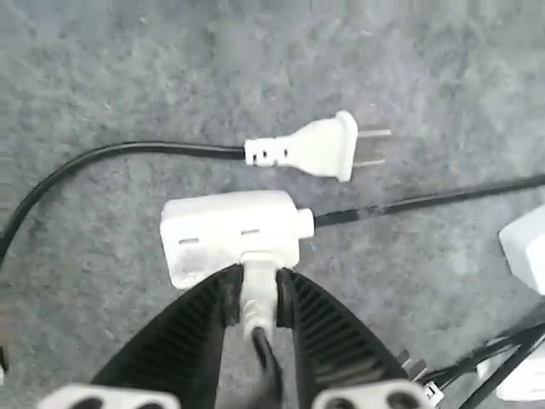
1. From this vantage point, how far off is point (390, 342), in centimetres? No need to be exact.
I'd estimate 19 cm.
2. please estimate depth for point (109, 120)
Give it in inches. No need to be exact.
Approximately 5 in.
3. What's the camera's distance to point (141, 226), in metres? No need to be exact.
0.15 m or so.
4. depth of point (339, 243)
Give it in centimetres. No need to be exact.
I'd estimate 16 cm.
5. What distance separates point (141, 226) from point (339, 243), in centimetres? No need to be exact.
Roughly 8 cm in a straight line.
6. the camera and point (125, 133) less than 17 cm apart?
yes
